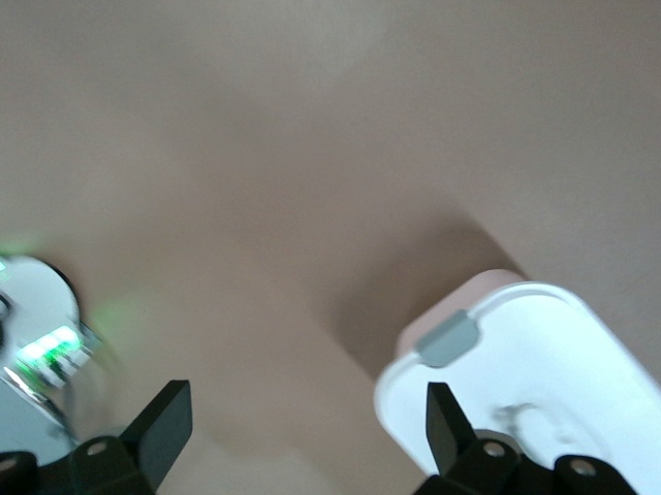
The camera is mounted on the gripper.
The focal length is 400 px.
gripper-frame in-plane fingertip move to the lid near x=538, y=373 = right: 21 cm; down: 8 cm
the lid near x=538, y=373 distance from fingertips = 32 cm
